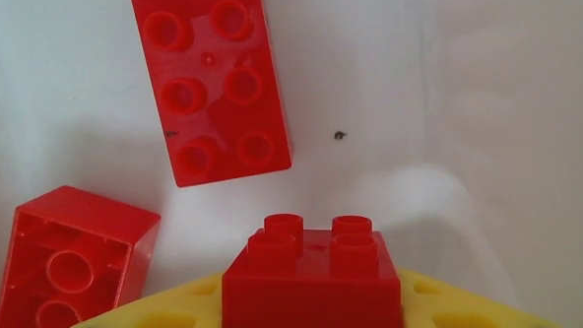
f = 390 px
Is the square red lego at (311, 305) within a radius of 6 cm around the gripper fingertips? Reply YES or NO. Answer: YES
